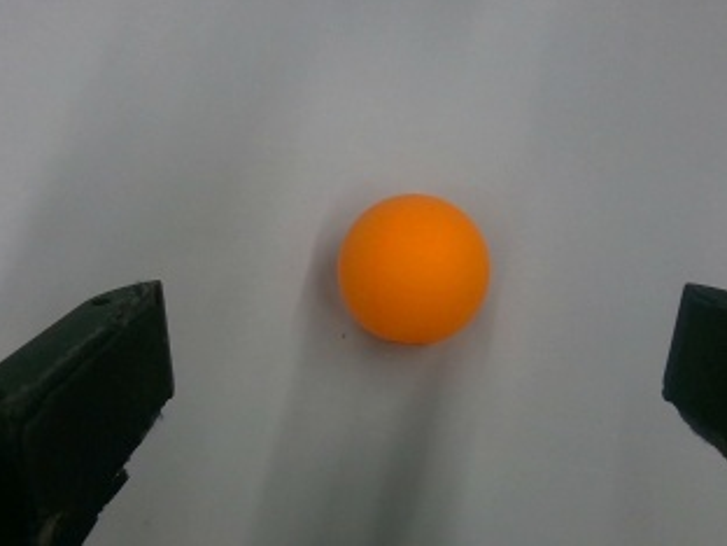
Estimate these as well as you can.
Q: I'm about to grab the orange ball seen at column 411, row 255. How wide is it, in mm? A rough figure will do. Answer in JSON.
A: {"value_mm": 38}
Q: depth of the orange ball seen at column 411, row 255
Use mm. A rough figure will do. Answer in JSON.
A: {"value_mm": 122}
